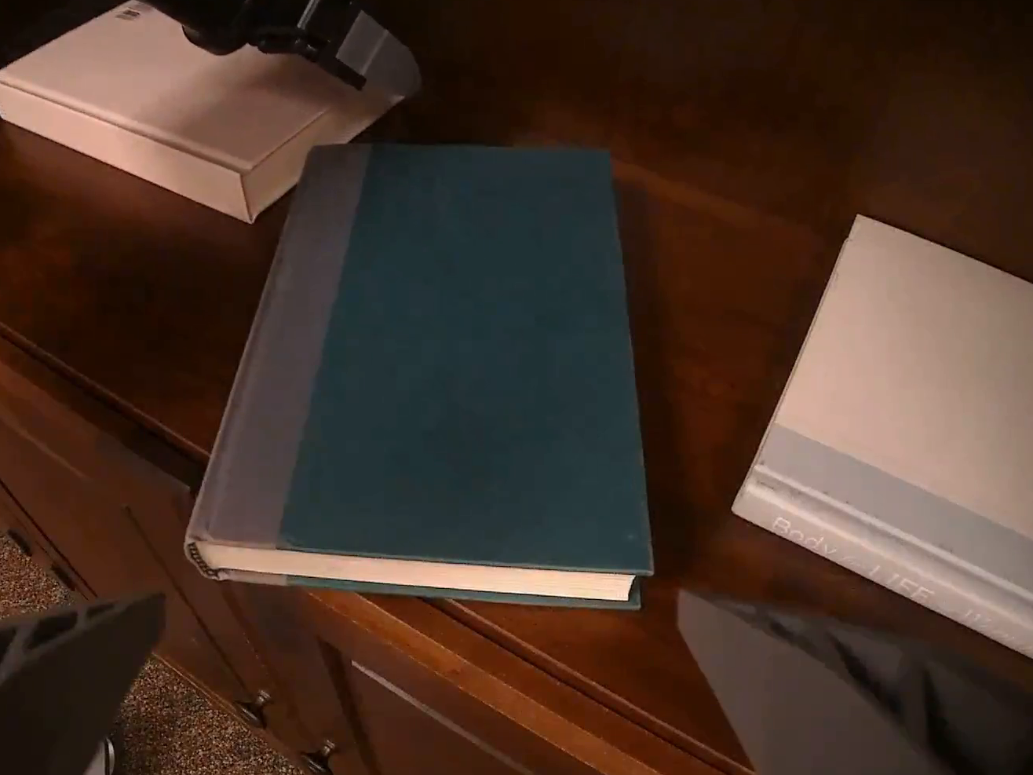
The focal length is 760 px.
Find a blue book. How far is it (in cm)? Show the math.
Pixel: (464, 363)
Edges: (242, 358), (636, 381)
Apparent size = √((636 − 242)² + (381 − 358)²) = 395 px
Real size ≈ 16.0 cm
Depth = focal length × real size / apparent size = 760 × 16.0 / 395 = 30.8 cm
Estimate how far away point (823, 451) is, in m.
0.286
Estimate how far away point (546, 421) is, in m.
0.286
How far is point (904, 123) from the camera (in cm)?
33.5
